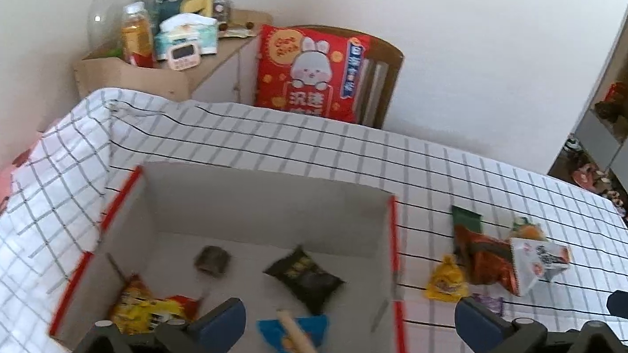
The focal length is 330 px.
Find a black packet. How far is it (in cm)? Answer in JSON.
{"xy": [306, 279], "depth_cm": 32.8}
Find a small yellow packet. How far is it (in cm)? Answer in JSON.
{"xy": [447, 281], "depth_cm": 36.0}
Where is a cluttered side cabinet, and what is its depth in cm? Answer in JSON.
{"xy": [146, 73], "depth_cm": 53.3}
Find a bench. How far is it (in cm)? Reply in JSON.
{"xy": [443, 166], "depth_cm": 56.3}
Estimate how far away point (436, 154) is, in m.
0.583
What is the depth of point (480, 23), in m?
0.924
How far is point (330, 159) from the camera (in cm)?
52.0
